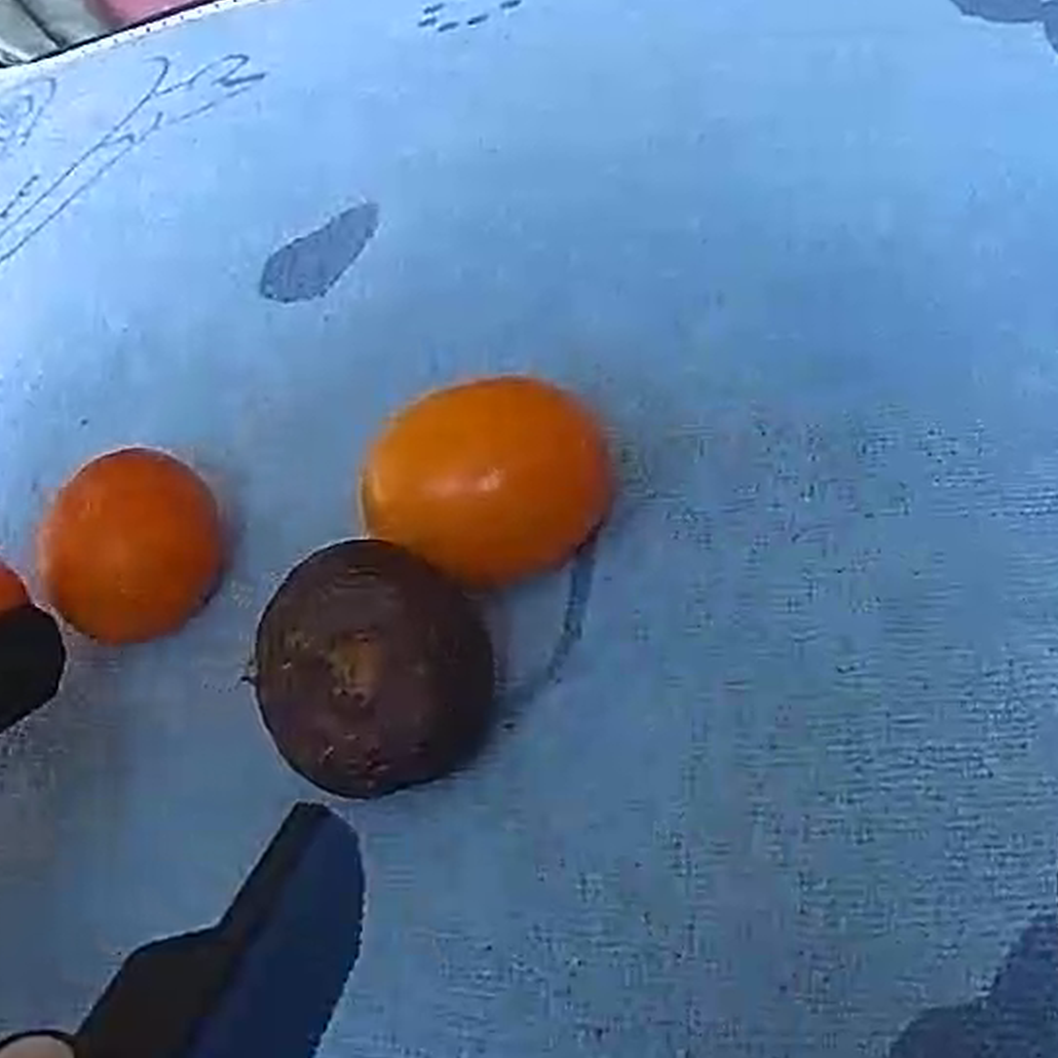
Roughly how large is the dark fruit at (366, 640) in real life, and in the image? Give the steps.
Real span: about 4.1 cm
Edges: (339, 544), (409, 788)
Span in pixels = sqrt((409 - 339)^2 + (788 - 544)^2) = 254 px
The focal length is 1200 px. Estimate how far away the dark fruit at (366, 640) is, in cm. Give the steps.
Distance = focal length * real span / span in pixels = 1200 * 4.1 / 254 = 19.4 cm
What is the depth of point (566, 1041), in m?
0.156
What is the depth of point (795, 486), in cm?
21.2
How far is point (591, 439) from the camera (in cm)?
20.2
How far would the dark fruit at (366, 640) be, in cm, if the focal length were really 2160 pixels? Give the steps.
Distance = focal length * real span / span in pixels = 2160 * 4.1 / 254 = 34.9 cm
